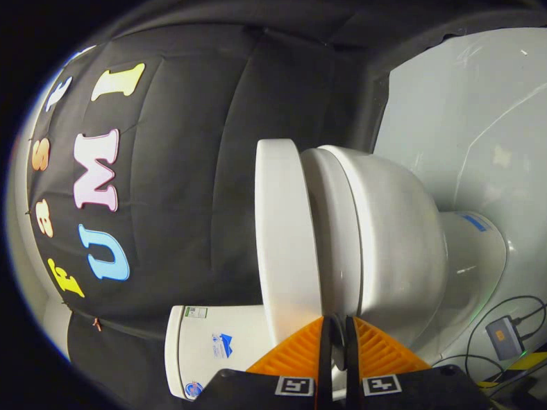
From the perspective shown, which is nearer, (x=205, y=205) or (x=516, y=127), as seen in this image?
(x=516, y=127)

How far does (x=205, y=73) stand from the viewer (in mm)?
683

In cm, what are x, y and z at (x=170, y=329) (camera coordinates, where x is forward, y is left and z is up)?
(46.3, 30.0, -34.6)

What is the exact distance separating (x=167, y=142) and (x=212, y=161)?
0.204 meters

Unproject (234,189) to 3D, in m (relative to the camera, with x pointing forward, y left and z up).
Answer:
(0.845, 0.149, 0.065)

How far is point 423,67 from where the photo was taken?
39.7 cm

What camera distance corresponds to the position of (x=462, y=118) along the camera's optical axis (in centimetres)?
29.6

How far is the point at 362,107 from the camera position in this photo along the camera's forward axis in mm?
774

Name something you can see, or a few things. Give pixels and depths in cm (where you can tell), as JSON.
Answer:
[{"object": "seat", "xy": [334, 238]}, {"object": "pedestal", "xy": [473, 251]}, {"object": "white tank", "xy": [203, 352], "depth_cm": 39.4}, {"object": "rounded bowl", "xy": [404, 244]}, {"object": "small grey box", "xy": [502, 338]}]

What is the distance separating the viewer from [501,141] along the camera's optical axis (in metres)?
0.205

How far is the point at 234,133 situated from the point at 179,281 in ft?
2.527

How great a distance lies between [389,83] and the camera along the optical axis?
1.967 feet

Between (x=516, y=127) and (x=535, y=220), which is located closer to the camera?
(x=535, y=220)

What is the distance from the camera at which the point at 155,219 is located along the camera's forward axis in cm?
84.8

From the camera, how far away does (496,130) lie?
213 millimetres

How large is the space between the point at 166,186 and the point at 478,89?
0.971m

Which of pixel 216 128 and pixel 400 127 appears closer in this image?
pixel 400 127

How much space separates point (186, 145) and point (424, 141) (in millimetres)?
753
